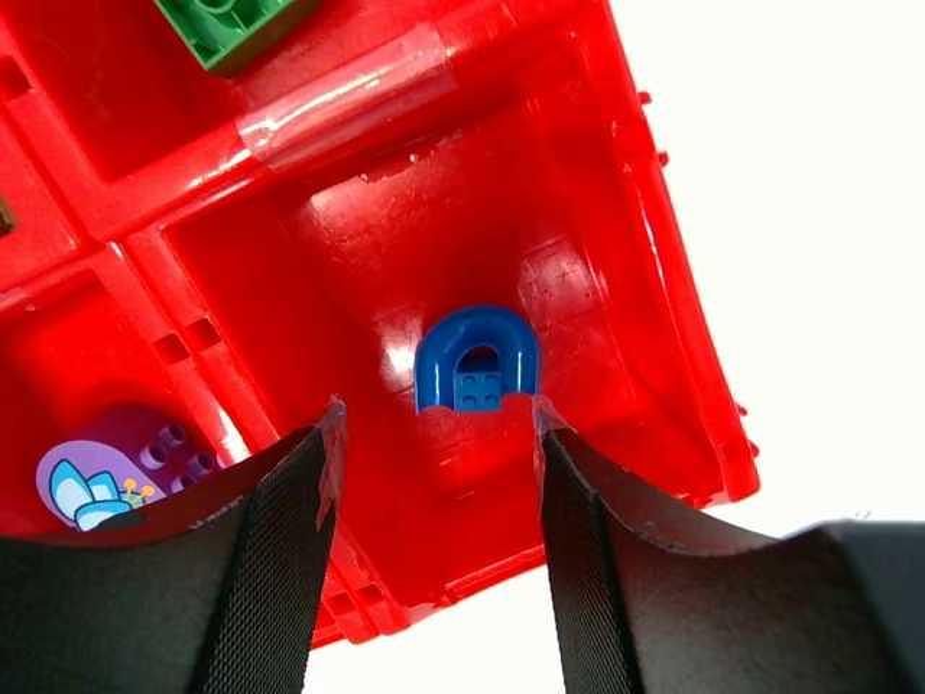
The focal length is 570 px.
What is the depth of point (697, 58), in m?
0.191
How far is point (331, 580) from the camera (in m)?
0.165
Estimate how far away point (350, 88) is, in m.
0.113
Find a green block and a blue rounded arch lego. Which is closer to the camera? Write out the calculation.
Green block: at (226, 32), depth ≈ 16.4 cm
Blue rounded arch lego: at (477, 357), depth ≈ 21.0 cm
Comparison: 16.4 < 21.0
Closer: green block
